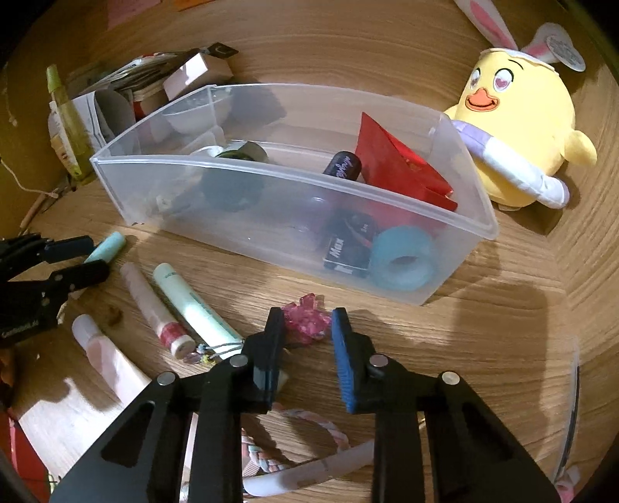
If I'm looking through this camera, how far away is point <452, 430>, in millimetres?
43 mm.

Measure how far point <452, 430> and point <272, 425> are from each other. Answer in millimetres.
83 mm.

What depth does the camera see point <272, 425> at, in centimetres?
9.4 cm.

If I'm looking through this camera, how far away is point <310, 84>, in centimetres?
18.3 cm.

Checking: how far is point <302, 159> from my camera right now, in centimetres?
23.2 cm.

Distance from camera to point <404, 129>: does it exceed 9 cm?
Yes.

